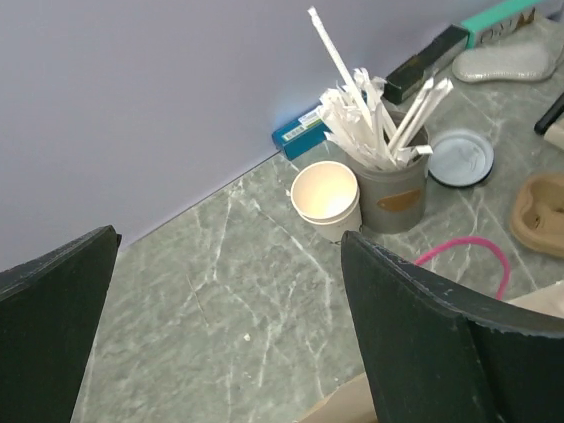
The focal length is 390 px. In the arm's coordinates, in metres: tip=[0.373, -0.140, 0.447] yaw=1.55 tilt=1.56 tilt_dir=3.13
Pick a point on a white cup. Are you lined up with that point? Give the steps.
White cup: at (325, 190)
Spot straight below the gripper: (346, 422)
Error right in the picture ≈ 0.022 m (as if seen from straight overhead; perspective puts the point's pixel left of the landing spot)
Error up in the picture ≈ 0.254 m
Picture right, in the arm's axes = (cos(yaw), sin(yaw)) = (cos(1.55), sin(1.55)) = (0.021, 1.000)
Picture up, in the arm's axes = (-sin(yaw), cos(yaw)) = (-1.000, 0.021)
Move = error right × picture right + error up × picture up = 0.022 × (0.021, 1.000) + 0.254 × (-1.000, 0.021) = (-0.254, 0.027) m
New position = tip + move = (0.373, -0.140) + (-0.254, 0.027) = (0.119, -0.113) m
Length of the move = √((-0.254)² + 0.027²) = 0.255 m
Lined up (within 0.02 m)? 0.255 ≥ 0.02, so no
